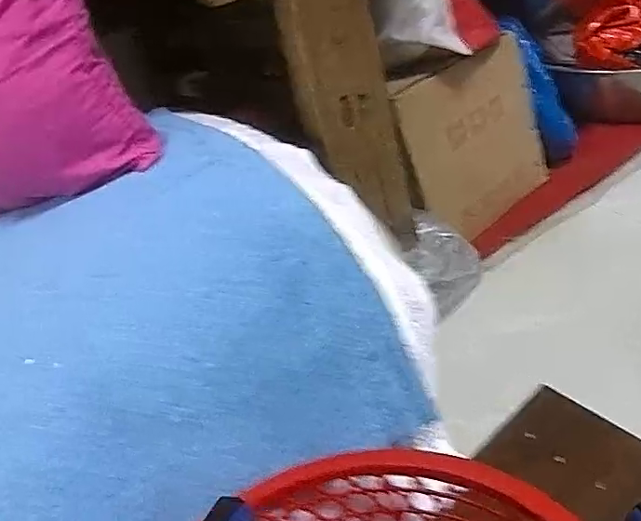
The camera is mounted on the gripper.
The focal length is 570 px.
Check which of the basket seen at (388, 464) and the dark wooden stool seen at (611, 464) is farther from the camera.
The dark wooden stool

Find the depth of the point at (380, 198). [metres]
Around 0.730 m

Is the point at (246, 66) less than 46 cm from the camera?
No

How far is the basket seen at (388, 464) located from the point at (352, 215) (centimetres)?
Around 19.0 cm

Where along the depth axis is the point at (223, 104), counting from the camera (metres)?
Around 0.981 m

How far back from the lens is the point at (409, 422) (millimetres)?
Around 310 mm

